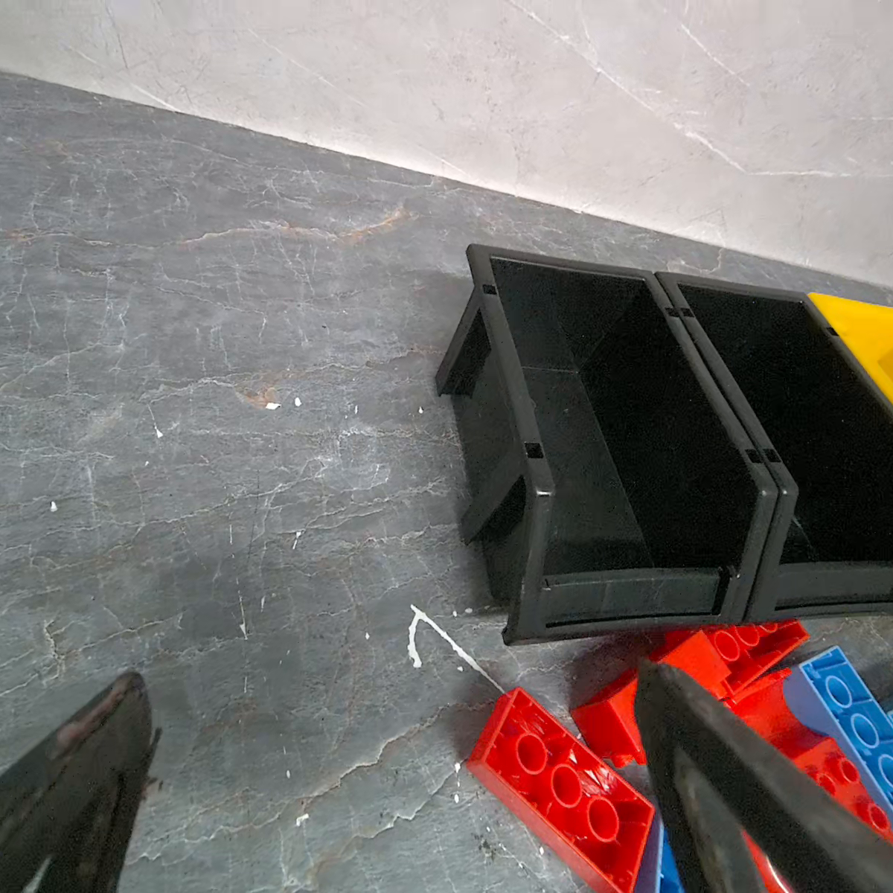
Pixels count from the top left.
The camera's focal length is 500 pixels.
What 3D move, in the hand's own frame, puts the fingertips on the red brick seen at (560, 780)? Right: 6.5 cm, down: 11.9 cm, forward: 5.7 cm
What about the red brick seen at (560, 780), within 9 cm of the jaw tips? No
